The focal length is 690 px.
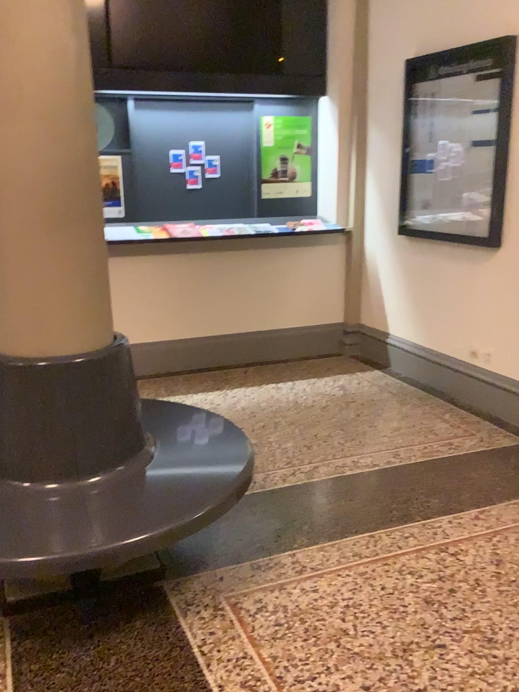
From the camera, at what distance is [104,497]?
2.23 meters

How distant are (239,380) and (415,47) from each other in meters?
2.50

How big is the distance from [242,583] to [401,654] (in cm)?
64

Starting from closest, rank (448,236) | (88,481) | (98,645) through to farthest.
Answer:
(98,645), (88,481), (448,236)

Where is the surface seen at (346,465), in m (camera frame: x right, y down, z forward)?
(0.44, 0.60, 3.49)

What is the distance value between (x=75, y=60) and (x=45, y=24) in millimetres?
130

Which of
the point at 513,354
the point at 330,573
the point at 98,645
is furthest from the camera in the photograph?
the point at 513,354

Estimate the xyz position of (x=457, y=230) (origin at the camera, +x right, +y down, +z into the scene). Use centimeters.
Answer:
(122, -71, 428)

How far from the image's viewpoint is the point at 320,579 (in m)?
2.52

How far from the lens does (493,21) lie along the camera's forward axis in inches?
151

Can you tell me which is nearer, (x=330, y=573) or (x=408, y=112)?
(x=330, y=573)

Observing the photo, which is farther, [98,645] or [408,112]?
[408,112]

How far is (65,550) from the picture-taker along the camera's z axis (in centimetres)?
195

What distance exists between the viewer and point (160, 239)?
4882 mm

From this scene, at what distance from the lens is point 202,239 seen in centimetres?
497

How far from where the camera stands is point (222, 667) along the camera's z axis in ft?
6.80

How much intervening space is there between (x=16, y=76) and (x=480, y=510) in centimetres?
244

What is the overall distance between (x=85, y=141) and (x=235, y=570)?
161cm

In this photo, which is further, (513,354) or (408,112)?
(408,112)

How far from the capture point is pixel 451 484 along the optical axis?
10.7ft

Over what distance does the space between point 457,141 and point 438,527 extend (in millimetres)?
2429

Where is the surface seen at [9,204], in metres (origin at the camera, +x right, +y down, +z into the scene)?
(-0.77, -0.44, 2.14)

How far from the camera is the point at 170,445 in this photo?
2647 mm
